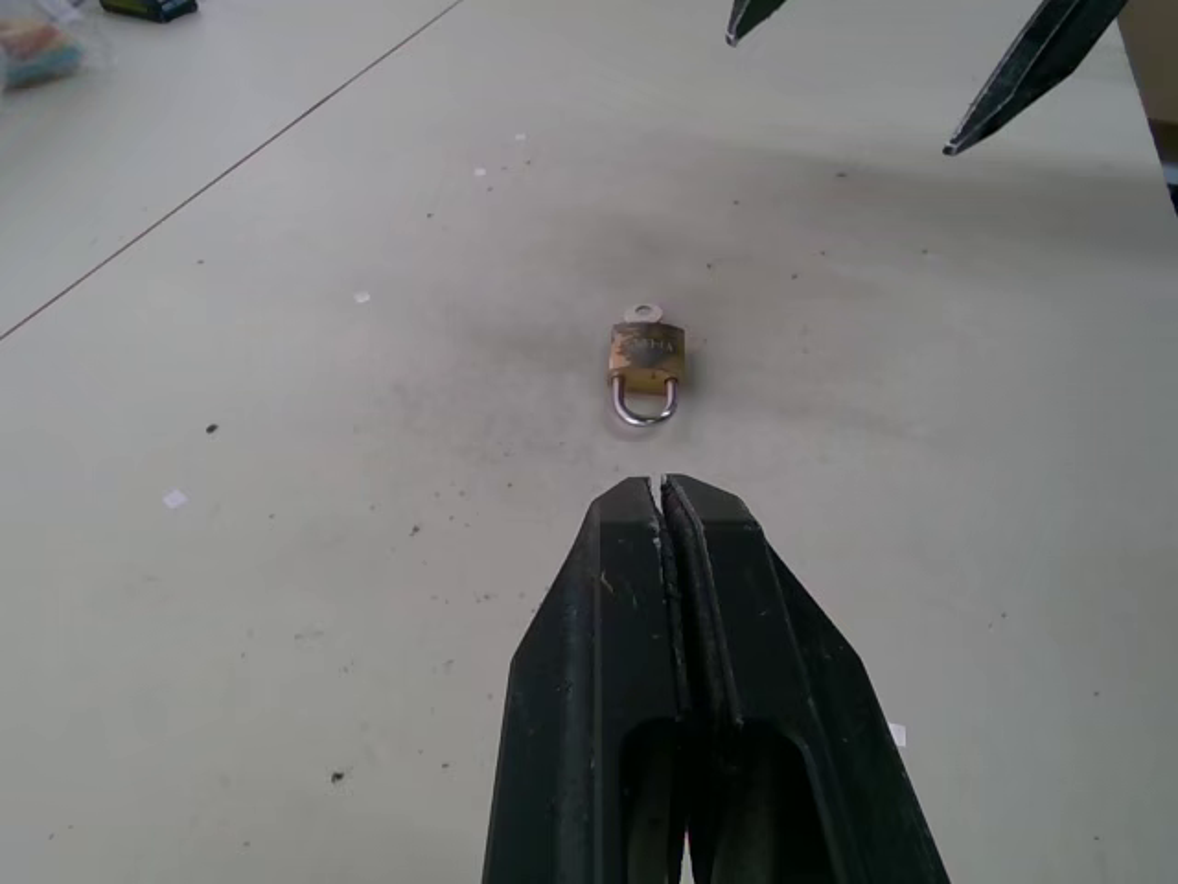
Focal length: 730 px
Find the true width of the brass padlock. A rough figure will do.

2 centimetres

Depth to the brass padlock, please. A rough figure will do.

22 centimetres

